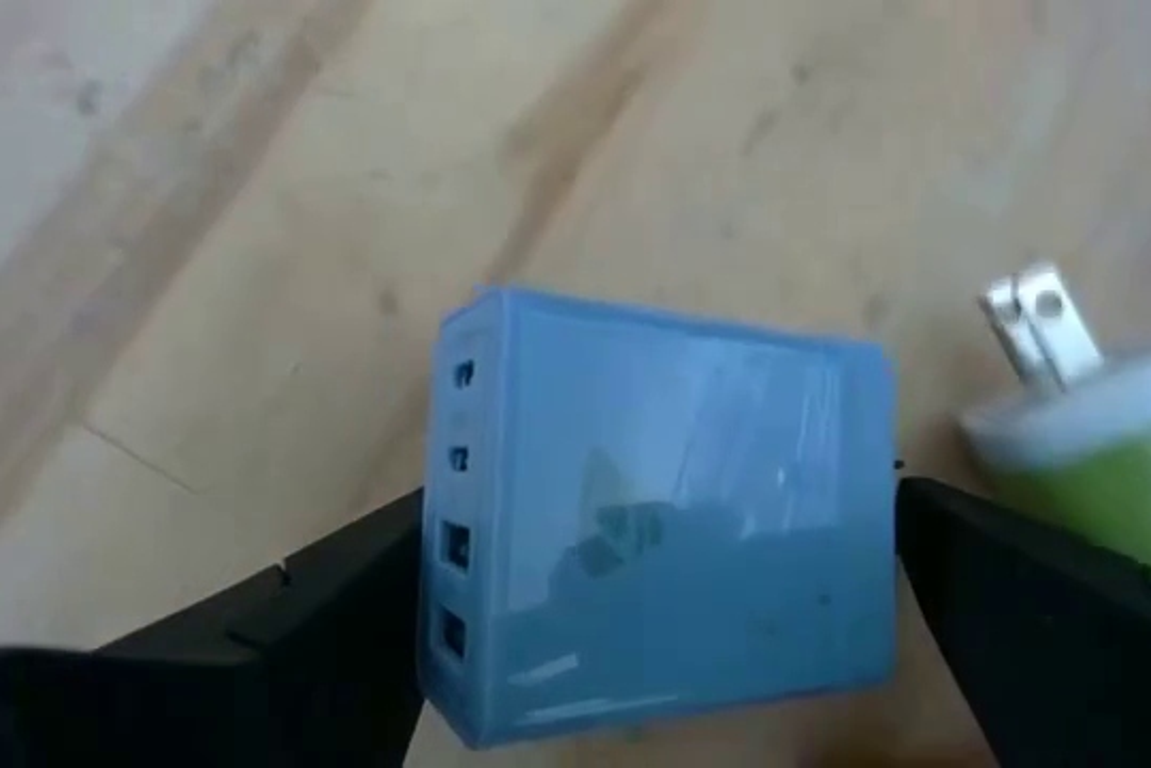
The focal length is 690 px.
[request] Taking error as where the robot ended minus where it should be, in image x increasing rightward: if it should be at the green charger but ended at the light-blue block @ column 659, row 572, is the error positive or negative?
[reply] Negative.
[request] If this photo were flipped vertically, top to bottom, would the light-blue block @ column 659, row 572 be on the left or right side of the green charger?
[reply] Left.
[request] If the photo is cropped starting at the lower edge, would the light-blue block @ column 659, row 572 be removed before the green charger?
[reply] Yes.
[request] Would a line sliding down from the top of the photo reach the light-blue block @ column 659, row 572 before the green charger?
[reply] No.
